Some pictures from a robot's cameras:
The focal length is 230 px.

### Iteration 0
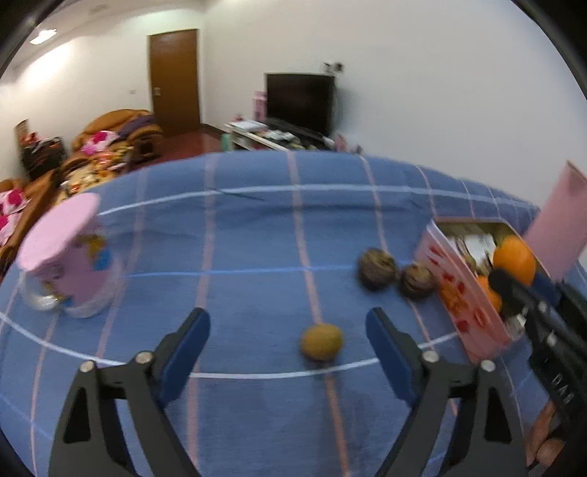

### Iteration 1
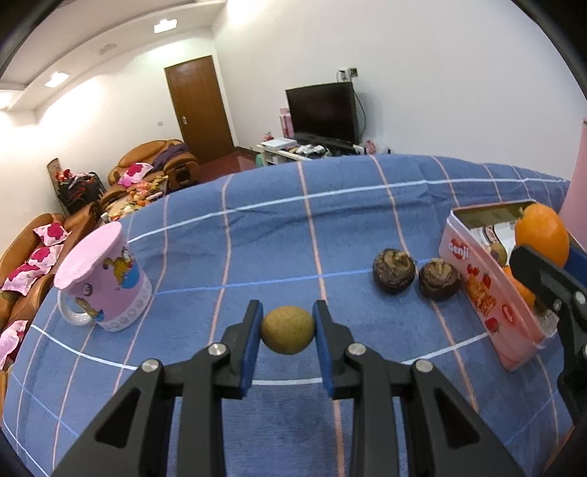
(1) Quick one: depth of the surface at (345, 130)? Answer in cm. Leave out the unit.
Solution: 134.6
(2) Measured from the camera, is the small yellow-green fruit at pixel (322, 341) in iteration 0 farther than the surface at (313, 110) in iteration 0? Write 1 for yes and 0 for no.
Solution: 0
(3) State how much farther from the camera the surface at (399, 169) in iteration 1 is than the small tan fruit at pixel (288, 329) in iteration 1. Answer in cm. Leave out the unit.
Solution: 12.5
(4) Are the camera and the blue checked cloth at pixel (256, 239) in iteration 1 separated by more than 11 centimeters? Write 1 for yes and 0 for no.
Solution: 1
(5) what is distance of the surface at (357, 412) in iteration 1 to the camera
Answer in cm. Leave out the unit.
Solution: 5.2
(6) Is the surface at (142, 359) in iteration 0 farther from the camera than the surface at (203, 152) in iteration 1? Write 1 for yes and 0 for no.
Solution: 0
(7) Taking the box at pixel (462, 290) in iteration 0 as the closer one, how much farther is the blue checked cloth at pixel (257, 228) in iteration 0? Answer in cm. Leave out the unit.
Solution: 6.9
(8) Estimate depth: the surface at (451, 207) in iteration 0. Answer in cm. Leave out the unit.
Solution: 24.3
